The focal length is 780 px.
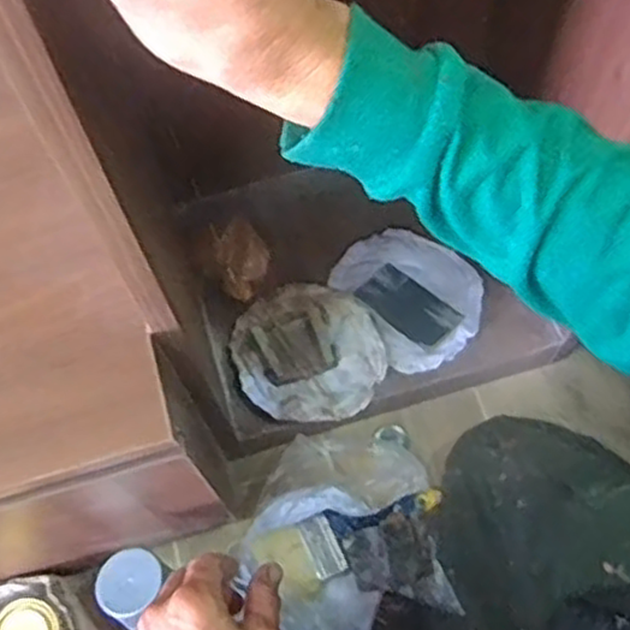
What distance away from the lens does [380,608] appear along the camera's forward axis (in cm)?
87.3

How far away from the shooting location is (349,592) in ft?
2.91

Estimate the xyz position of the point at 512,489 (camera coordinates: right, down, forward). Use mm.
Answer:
(199, 176, 775)

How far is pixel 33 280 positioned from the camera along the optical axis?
62.6 cm

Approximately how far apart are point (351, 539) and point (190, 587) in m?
0.47

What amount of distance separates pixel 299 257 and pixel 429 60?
67.1cm

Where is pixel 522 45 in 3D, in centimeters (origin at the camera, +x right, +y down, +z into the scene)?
(23.0, -29.8, 87.3)

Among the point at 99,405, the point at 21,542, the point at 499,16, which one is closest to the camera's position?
the point at 99,405

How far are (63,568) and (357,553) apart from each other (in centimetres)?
32.7

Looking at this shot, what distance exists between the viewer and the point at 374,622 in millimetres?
870

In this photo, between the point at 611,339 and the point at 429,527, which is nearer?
the point at 611,339

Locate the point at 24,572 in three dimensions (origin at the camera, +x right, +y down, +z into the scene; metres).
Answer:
(-0.312, 0.278, 0.832)

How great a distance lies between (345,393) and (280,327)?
4.44 inches

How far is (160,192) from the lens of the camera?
946 millimetres

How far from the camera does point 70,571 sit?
0.85 meters

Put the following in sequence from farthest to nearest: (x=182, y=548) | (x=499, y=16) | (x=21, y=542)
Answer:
(x=182, y=548)
(x=499, y=16)
(x=21, y=542)

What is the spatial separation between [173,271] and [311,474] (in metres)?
0.30

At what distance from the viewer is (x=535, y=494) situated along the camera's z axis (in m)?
0.74

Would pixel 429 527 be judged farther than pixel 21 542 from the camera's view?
Yes

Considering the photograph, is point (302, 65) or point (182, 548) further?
point (182, 548)

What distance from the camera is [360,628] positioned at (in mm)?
872

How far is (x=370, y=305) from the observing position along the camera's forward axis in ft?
3.12

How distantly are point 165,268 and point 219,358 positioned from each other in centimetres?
12.8
